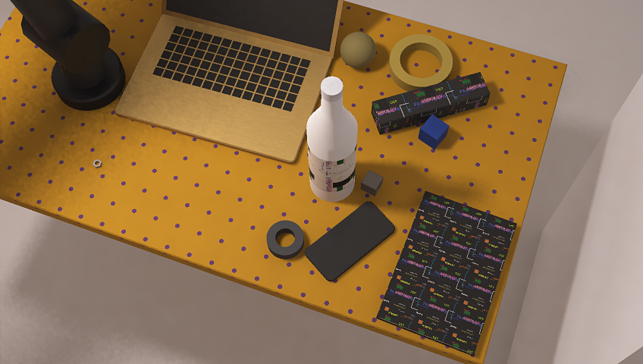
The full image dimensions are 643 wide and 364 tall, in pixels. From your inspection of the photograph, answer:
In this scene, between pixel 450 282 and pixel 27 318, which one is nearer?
pixel 450 282

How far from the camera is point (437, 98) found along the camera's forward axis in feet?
4.482

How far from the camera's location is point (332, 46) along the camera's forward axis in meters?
1.428

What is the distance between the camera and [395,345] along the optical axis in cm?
195.8

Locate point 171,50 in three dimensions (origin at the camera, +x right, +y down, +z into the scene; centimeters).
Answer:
(-27.3, -24.0, 145.0)

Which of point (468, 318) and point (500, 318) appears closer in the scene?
point (468, 318)

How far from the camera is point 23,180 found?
1355 mm

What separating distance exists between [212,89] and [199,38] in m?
0.116

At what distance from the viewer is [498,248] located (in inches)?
50.27

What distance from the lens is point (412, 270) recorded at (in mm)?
1263

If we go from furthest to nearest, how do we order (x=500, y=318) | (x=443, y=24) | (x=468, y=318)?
(x=443, y=24) > (x=500, y=318) > (x=468, y=318)

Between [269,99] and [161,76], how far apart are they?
20.1 cm

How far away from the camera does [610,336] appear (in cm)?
103.5

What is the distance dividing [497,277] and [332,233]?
27.1cm

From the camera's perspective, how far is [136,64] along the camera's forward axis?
145.3cm

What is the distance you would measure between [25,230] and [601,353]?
1.565 metres

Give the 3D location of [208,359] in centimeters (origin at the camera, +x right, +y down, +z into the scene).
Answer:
(-27.8, 43.5, 195.0)
